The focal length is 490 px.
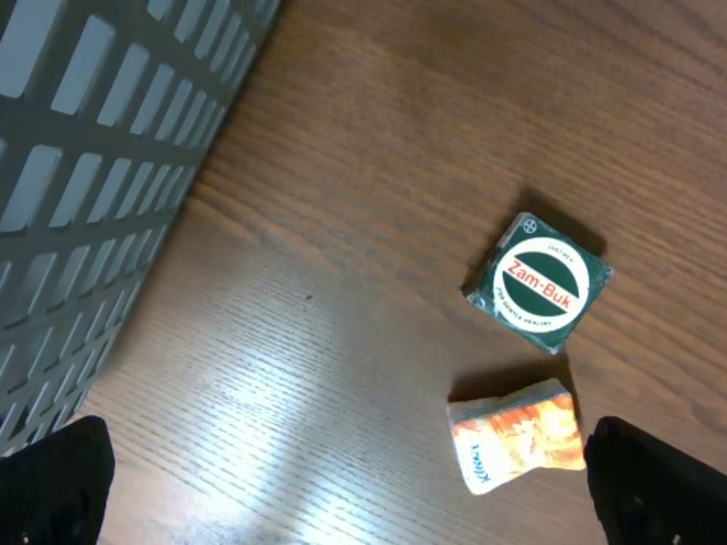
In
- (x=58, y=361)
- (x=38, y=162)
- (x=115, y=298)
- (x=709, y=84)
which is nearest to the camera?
(x=38, y=162)

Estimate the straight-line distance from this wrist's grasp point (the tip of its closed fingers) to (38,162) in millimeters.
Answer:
118

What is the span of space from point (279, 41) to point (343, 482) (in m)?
0.293

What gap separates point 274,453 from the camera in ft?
1.097

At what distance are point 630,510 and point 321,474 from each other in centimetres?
28.3

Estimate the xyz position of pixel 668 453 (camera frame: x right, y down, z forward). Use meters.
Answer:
(0.048, 0.028, 0.078)

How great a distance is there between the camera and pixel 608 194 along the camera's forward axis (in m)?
0.310

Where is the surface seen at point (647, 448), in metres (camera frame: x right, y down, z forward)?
(0.045, 0.028, 0.080)

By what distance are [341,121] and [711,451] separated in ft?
1.050

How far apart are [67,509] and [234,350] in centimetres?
24.6

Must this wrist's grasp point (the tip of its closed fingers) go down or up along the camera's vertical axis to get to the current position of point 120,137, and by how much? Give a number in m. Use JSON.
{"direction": "up", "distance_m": 0.084}

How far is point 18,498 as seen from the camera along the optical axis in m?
0.071

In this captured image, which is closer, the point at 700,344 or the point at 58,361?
the point at 58,361

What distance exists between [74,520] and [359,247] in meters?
0.245

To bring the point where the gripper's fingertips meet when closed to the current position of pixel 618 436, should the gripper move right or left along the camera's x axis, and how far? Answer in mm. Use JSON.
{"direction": "right", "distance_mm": 48}

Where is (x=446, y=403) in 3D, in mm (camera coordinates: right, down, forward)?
(54, 87, 327)

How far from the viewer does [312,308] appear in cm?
32.3

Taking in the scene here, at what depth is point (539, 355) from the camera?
1.056 ft

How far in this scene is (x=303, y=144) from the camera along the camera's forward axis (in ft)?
1.023

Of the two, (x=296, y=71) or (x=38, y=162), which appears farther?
(x=296, y=71)

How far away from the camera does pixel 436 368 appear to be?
1.065ft

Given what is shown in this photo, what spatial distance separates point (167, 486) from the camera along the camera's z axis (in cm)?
33.9

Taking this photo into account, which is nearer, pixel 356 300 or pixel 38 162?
pixel 38 162

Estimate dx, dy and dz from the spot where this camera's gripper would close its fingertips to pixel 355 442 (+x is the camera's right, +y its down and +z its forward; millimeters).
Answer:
(-1, 81, 237)

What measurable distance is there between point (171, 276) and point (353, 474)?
18.2 centimetres

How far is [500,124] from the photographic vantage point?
0.307 meters

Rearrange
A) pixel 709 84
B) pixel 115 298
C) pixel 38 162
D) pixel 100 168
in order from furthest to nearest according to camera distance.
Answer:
pixel 709 84
pixel 115 298
pixel 100 168
pixel 38 162
